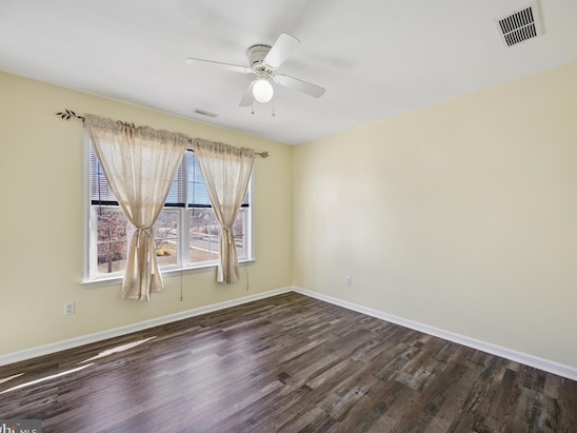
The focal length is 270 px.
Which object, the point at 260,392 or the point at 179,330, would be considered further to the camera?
the point at 179,330

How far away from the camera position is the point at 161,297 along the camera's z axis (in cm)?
346

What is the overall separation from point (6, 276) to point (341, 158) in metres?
3.92

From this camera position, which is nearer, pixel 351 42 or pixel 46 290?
pixel 351 42

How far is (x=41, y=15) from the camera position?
1.84 m

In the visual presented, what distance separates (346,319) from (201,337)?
1789 millimetres

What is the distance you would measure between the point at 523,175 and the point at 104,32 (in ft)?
11.8

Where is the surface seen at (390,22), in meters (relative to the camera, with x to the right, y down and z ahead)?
(0.69, -1.29, 1.75)

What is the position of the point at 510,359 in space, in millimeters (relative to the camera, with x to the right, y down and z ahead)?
(2104, 1355, 2373)

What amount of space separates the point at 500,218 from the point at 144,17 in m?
3.34

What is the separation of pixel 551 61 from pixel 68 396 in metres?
4.64

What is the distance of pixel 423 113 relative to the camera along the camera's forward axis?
3033 millimetres

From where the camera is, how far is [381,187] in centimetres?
348

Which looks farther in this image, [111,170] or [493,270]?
[111,170]

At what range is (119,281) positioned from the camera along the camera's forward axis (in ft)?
10.3

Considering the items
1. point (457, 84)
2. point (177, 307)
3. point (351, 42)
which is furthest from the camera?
point (177, 307)

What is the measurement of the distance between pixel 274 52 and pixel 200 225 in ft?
8.72

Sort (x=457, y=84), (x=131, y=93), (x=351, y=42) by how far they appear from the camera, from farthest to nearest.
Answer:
1. (x=131, y=93)
2. (x=457, y=84)
3. (x=351, y=42)

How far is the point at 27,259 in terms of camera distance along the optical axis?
269 cm

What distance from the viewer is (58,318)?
2821mm

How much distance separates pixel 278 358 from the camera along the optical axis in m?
2.55

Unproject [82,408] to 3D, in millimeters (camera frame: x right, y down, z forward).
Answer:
(-1440, 1354, 1972)

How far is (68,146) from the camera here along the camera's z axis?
289 cm
